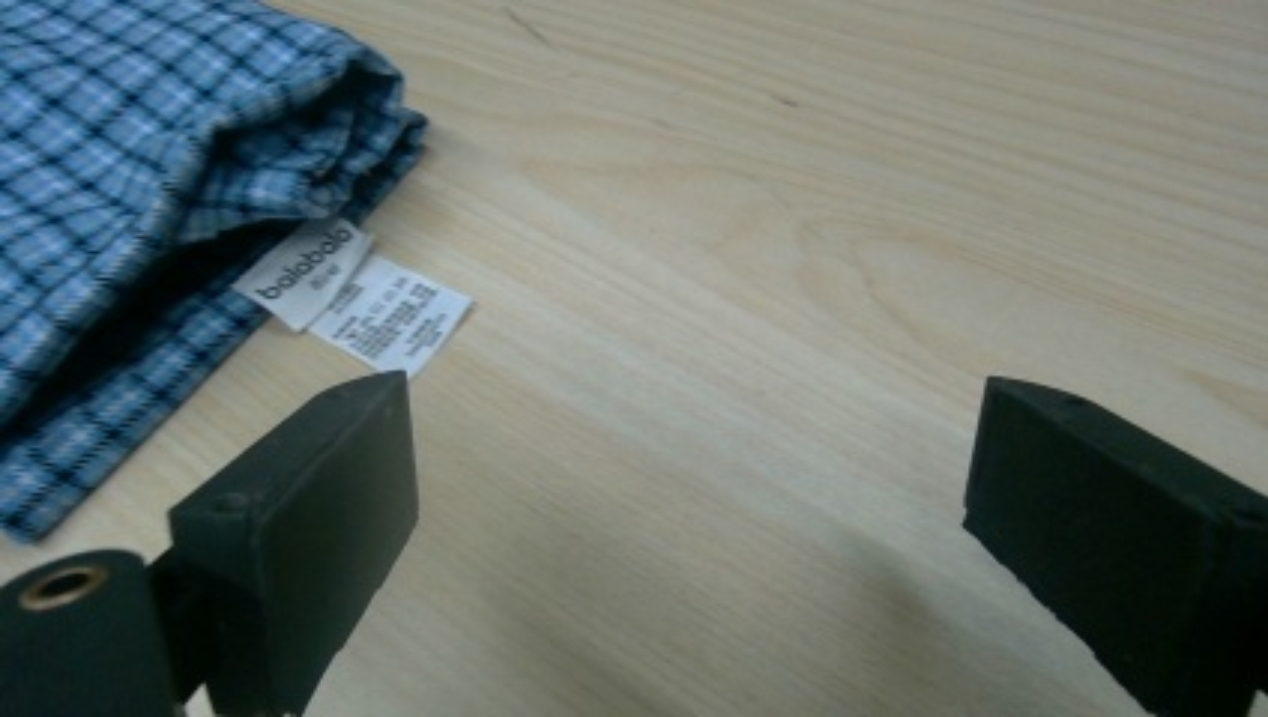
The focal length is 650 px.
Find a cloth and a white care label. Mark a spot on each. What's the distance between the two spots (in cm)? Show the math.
Cloth: pixel (207, 126), depth ≈ 13.3 cm
White care label: pixel (291, 282), depth ≈ 15.0 cm
Offset in the image plane ≈ 3.1 cm
Depth offset = 15.0 - 13.3 = 1.7 cm
Distance = sqrt(offset in the image plane^2 + depth offset^2) = sqrt(3.1^2 + 1.7^2) = 3.5 cm
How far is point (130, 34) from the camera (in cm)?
15.5
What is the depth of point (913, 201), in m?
0.16
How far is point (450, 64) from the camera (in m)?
0.20
